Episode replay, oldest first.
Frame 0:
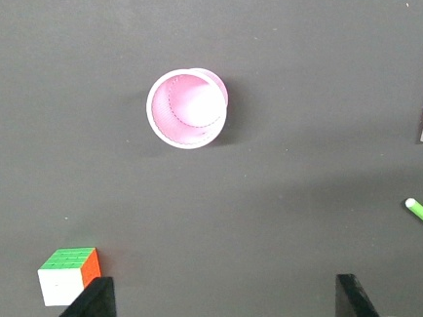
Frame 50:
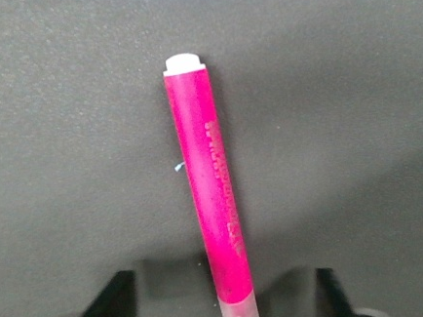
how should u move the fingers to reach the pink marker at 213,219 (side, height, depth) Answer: left 0.004 m, up 0.039 m, back 0.014 m
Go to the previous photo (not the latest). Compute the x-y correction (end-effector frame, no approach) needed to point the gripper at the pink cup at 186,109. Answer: left 0.079 m, up 0.096 m
